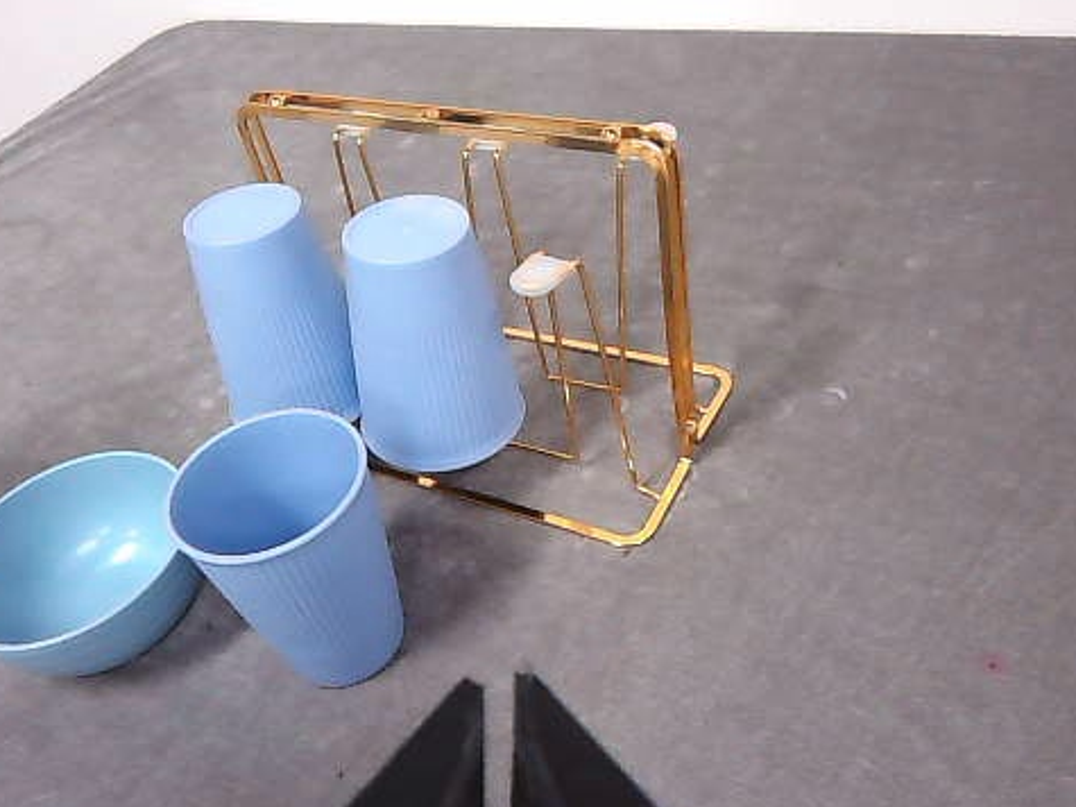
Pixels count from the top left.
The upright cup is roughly seven centimetres across.
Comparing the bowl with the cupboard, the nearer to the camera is the cupboard.
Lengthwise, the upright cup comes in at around twelve centimetres.
